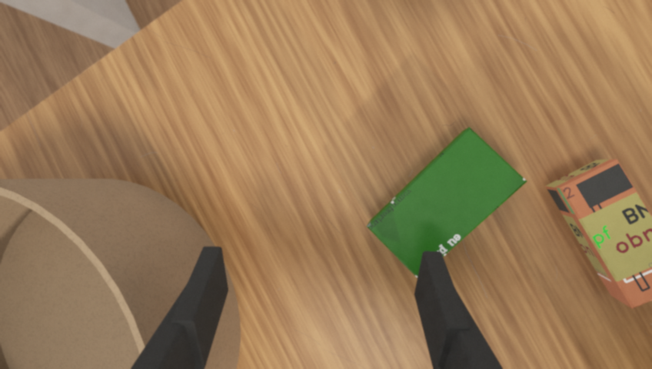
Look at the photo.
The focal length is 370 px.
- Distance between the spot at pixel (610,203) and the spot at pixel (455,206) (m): 0.059m
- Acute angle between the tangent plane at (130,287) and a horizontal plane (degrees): 89°
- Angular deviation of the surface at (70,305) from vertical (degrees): 90°
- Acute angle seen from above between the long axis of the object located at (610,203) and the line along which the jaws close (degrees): 59°
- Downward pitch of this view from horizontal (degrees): 78°
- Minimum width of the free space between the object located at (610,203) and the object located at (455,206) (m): 0.013m
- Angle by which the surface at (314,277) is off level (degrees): 0°
